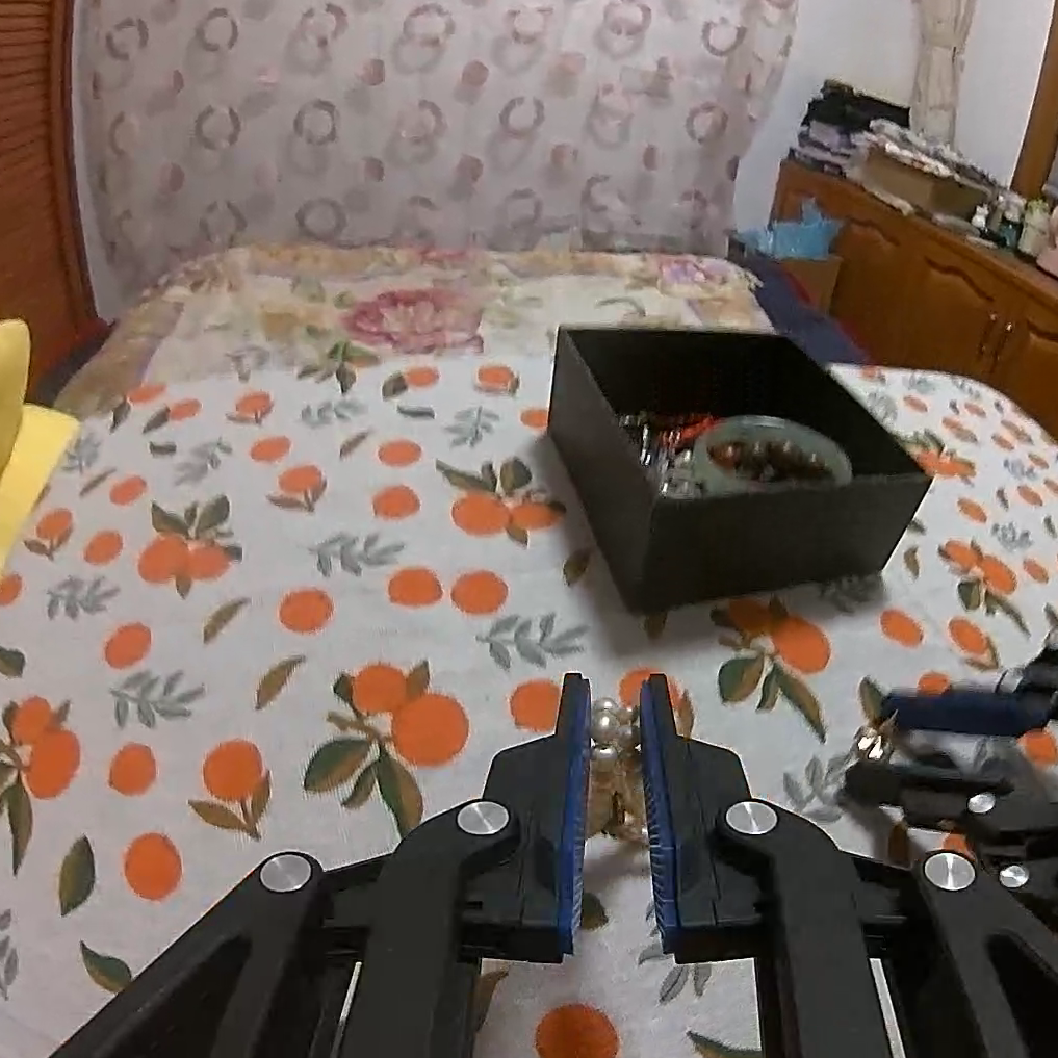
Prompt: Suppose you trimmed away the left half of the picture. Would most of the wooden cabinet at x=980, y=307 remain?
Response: Yes

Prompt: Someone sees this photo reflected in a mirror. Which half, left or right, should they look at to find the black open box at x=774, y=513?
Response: Left

